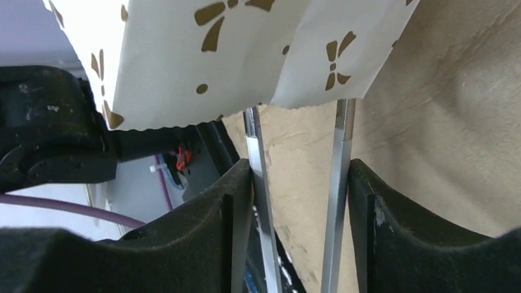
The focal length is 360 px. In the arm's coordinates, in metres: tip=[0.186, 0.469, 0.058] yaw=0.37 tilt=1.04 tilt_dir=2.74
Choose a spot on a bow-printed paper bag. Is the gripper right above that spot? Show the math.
Bow-printed paper bag: at (221, 17)
Spot straight below the gripper: (372, 144)
Gap right in the picture: about 0.045 m, after correcting for the viewing angle (in raw pixels, the point is left of the landing spot)
Gap up in the picture: about 0.056 m
Picture right, in the arm's axes = (cos(yaw), sin(yaw)) = (cos(0.37), sin(0.37)) = (0.932, 0.362)
Picture up, in the arm's axes = (-sin(yaw), cos(yaw)) = (-0.362, 0.932)
Move = gap right * picture right + gap up * picture up = 0.045 * (0.932, 0.362) + 0.056 * (-0.362, 0.932) = (0.022, 0.068) m
Target = tip + move = (0.186, 0.469) + (0.022, 0.068) = (0.208, 0.537) m
Length of the move = sqrt(0.022^2 + 0.068^2) = 0.071 m
Lined up (within 0.02 m)? 0.071 >= 0.02, so no
